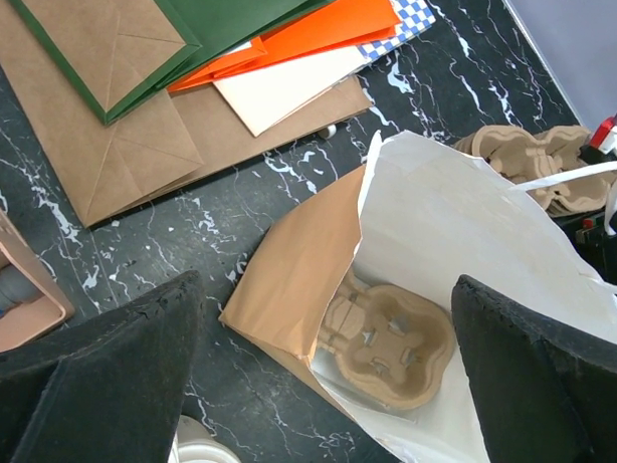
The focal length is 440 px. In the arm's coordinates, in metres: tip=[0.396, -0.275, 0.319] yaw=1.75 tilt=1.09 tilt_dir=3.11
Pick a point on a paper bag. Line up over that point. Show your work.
Paper bag: at (422, 219)
Where the gripper would land: (213, 293)
Error right in the image ≈ 0.114 m
Error up in the image ≈ 0.048 m
Image right, in the arm's axes = (cos(yaw), sin(yaw)) = (cos(1.75), sin(1.75)) = (-0.178, 0.984)
Image up, in the arm's axes = (-sin(yaw), cos(yaw)) = (-0.984, -0.178)
Move = error right · image right + error up · image up = 0.114 · (-0.178, 0.984) + 0.048 · (-0.984, -0.178) = (-0.068, 0.104) m
Goal = tip + move = (0.396, -0.275) + (-0.068, 0.104) = (0.328, -0.171) m
Distance to move = √((-0.068)² + 0.104²) = 0.124 m
Already lined up (within 0.02 m)? 0.124 ≥ 0.02, so no
